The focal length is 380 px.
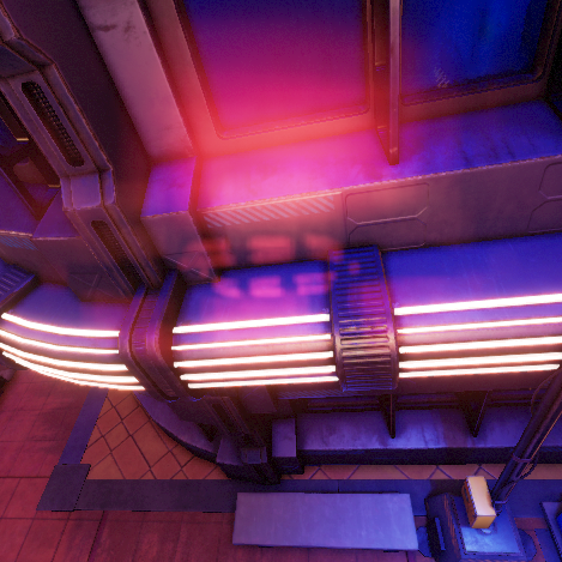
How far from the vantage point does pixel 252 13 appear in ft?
8.46

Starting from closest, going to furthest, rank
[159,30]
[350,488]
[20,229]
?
1. [159,30]
2. [20,229]
3. [350,488]

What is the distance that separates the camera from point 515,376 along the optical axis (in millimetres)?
4361

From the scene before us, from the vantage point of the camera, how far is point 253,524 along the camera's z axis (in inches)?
217

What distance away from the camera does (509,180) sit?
8.64 feet

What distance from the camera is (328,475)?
648 cm

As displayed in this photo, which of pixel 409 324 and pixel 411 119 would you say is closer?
pixel 409 324

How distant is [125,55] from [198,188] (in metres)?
1.01

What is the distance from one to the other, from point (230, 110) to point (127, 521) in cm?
686

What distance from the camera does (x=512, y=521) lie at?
4806 mm

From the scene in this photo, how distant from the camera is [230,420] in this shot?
4.93 m

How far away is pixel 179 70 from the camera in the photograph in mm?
2685

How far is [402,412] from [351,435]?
870mm

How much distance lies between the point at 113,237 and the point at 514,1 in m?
3.16

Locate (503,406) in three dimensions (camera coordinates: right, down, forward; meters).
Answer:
(3.34, 1.88, 5.94)

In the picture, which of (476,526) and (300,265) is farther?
(476,526)

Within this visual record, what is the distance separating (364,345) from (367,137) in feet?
5.13

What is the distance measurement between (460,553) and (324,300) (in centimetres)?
397

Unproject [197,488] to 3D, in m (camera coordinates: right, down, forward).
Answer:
(-1.47, 3.59, 6.70)

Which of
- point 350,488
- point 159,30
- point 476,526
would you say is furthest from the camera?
point 350,488

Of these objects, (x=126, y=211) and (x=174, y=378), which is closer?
(x=126, y=211)

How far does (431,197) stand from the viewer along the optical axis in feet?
9.02

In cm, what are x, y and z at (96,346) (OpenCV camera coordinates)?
(-150, 53, 307)
